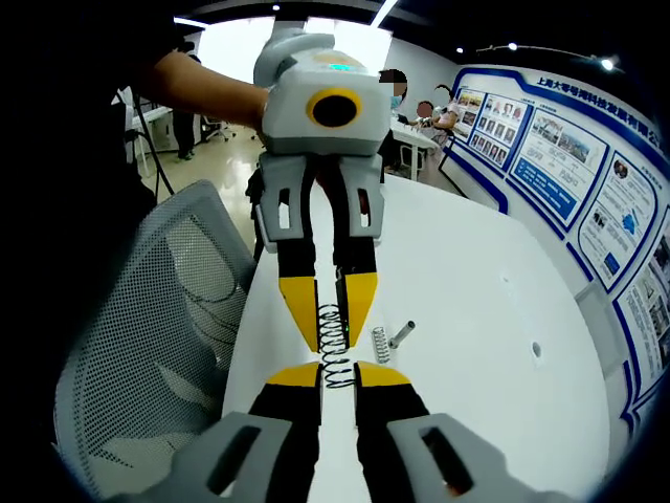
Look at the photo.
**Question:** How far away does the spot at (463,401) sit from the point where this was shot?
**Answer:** 23.7 centimeters

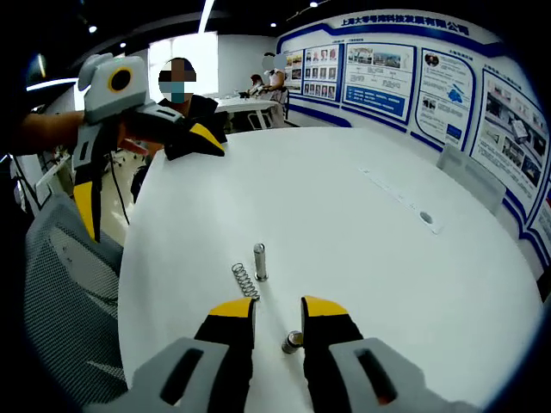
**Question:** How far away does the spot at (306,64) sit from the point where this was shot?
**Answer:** 263.3 centimeters

